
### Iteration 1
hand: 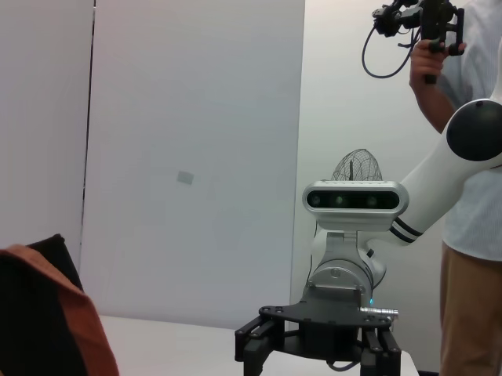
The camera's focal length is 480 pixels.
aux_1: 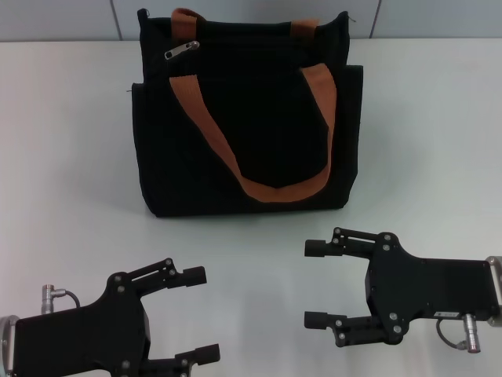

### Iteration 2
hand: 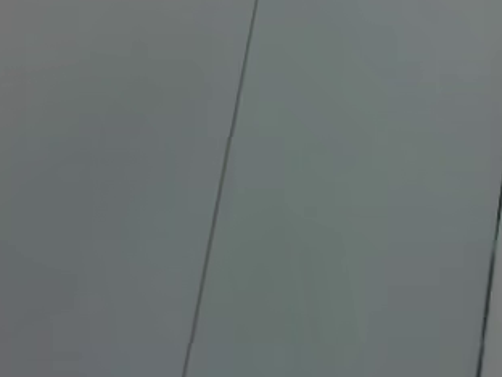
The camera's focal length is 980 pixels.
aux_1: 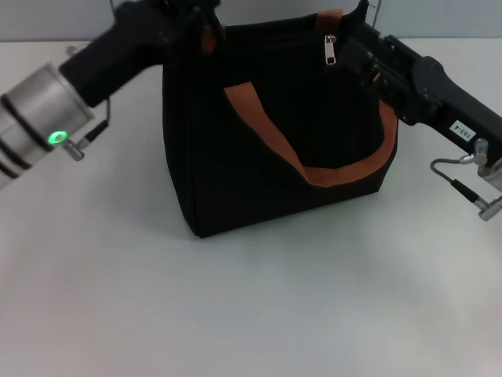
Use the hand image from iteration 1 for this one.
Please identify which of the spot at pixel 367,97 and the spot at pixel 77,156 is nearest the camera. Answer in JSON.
{"answer": "spot at pixel 77,156"}

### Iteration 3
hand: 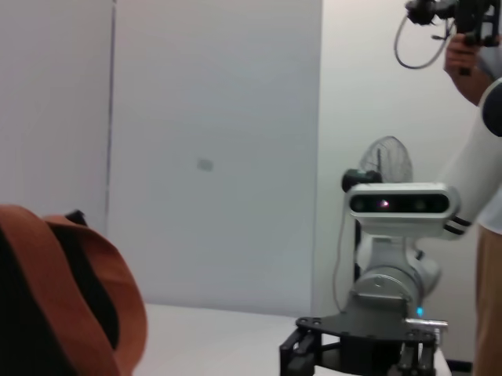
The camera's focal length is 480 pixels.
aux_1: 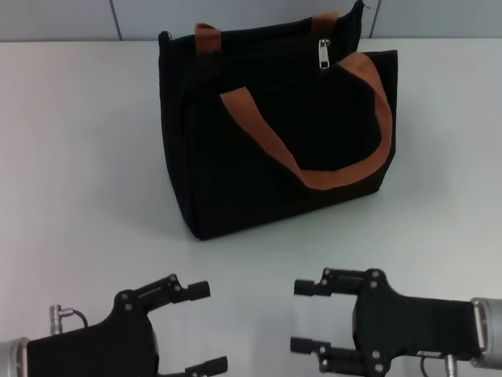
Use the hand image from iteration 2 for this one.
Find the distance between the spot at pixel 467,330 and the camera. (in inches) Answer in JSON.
{"answer_in": 31.8}
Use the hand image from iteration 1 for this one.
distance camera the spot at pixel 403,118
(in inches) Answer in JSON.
{"answer_in": 88.6}
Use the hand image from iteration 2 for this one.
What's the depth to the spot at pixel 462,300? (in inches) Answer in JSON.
{"answer_in": 31.5}
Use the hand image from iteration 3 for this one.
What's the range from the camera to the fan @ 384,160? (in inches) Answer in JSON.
{"answer_in": 94.3}
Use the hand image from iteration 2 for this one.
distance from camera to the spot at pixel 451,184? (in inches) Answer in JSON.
{"answer_in": 30.9}
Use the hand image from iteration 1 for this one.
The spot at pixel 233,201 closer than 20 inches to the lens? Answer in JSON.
{"answer": false}
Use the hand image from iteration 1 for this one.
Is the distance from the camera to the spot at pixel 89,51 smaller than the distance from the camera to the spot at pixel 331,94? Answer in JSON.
{"answer": true}
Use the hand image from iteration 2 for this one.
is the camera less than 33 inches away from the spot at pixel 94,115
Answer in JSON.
{"answer": true}
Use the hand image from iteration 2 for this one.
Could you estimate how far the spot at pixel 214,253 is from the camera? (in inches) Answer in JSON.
{"answer_in": 21.4}
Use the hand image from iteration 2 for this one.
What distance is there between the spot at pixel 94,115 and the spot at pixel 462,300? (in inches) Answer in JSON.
{"answer_in": 17.0}
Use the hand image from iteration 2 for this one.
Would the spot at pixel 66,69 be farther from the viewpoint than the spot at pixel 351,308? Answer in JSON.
{"answer": false}
